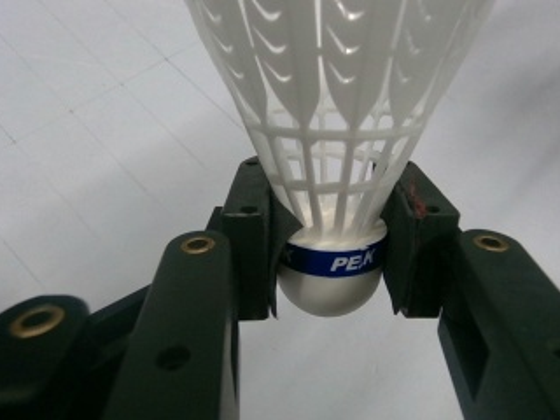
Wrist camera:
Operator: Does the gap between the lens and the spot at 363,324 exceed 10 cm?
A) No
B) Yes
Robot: B)
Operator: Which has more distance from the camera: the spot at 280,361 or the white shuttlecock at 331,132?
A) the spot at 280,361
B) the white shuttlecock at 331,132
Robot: A)
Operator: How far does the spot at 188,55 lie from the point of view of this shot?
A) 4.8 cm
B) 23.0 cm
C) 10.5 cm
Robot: B)
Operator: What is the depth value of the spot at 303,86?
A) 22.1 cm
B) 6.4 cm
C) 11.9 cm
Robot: B)
